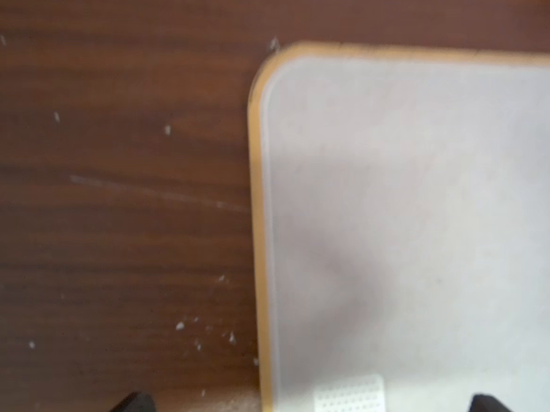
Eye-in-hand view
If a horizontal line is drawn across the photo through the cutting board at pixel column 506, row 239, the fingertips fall below it.
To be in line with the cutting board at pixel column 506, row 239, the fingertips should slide 0.09 metres right.
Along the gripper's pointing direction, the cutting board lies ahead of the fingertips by 0.06 metres.
